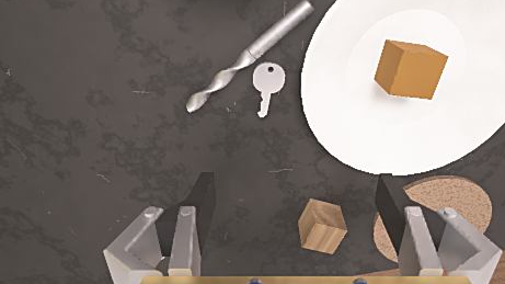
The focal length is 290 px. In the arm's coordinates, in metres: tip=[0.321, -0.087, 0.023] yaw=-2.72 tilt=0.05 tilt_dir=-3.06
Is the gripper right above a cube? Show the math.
Cube: at (321, 226)
Spot straight below the gripper: (287, 129)
Gap right in the picture ≈ 0.023 m
Gap up in the picture ≈ -0.067 m
Picture right, in the arm's axes = (cos(yaw), sin(yaw)) = (cos(-2.72), sin(-2.72)) = (-0.912, -0.409)
Picture up, in the arm's axes = (-sin(yaw), cos(yaw)) = (0.409, -0.912)
Move = gap right * picture right + gap up * picture up = 0.023 * (-0.912, -0.409) + (-0.067) * (0.409, -0.912) = (-0.048, 0.052) m
Goal = tip + move = (0.321, -0.087) + (-0.048, 0.052) = (0.273, -0.035) m
Length of the move = sqrt((-0.048)^2 + 0.052^2) = 0.071 m
Lined up (within 0.02 m)? 0.071 >= 0.02, so no
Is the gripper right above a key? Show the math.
Key: at (267, 82)
Spot straight below the gripper: (287, 129)
Gap right in the picture ≈ -0.015 m
Gap up in the picture ≈ 0.037 m
Picture right, in the arm's axes = (cos(yaw), sin(yaw)) = (cos(-2.72), sin(-2.72)) = (-0.912, -0.409)
Picture up, in the arm's axes = (-sin(yaw), cos(yaw)) = (0.409, -0.912)
Move = gap right * picture right + gap up * picture up = -0.015 * (-0.912, -0.409) + 0.037 * (0.409, -0.912) = (0.029, -0.028) m
Goal = tip + move = (0.321, -0.087) + (0.029, -0.028) = (0.350, -0.115) m
Length of the move = sqrt(0.029^2 + (-0.028)^2) = 0.040 m
Lined up (within 0.02 m)? 0.040 >= 0.02, so no
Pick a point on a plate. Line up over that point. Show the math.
Plate: at (432, 14)
Spot straight below the gripper: (287, 129)
Gap right in the picture ≈ 0.086 m
Gap up in the picture ≈ 0.081 m
Picture right, in the arm's axes = (cos(yaw), sin(yaw)) = (cos(-2.72), sin(-2.72)) = (-0.912, -0.409)
Picture up, in the arm's axes = (-sin(yaw), cos(yaw)) = (0.409, -0.912)
Move = gap right * picture right + gap up * picture up = 0.086 * (-0.912, -0.409) + 0.081 * (0.409, -0.912) = (-0.045, -0.109) m
Goal = tip + move = (0.321, -0.087) + (-0.045, -0.109) = (0.276, -0.196) m
Length of the move = sqrt((-0.045)^2 + (-0.109)^2) = 0.118 m
Already lined up (within 0.02 m)? 0.118 >= 0.02, so no
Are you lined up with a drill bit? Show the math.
Drill bit: at (254, 52)
Spot straight below the gripper: (287, 129)
Gap right in the picture ≈ -0.022 m
Gap up in the picture ≈ 0.060 m
Picture right, in the arm's axes = (cos(yaw), sin(yaw)) = (cos(-2.72), sin(-2.72)) = (-0.912, -0.409)
Picture up, in the arm's axes = (-sin(yaw), cos(yaw)) = (0.409, -0.912)
Move = gap right * picture right + gap up * picture up = -0.022 * (-0.912, -0.409) + 0.060 * (0.409, -0.912) = (0.045, -0.046) m
Goal = tip + move = (0.321, -0.087) + (0.045, -0.046) = (0.366, -0.133) m
Length of the move = sqrt(0.045^2 + (-0.046)^2) = 0.064 m
Lined up (within 0.02 m)? 0.064 >= 0.02, so no
